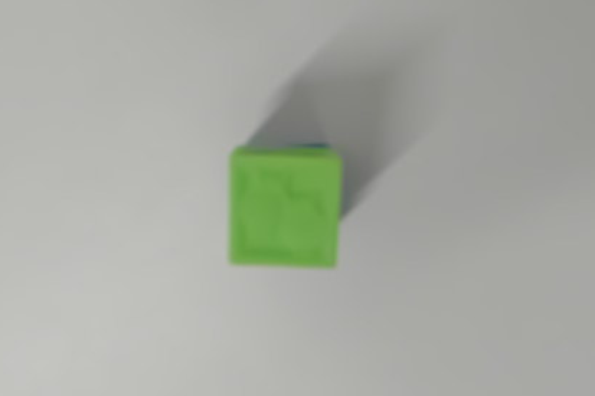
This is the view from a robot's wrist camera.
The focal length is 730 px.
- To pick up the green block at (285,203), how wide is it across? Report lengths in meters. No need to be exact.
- 0.05 meters
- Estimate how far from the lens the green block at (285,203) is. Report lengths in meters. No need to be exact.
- 0.36 meters
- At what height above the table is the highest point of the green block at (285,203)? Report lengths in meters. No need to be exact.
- 0.10 meters
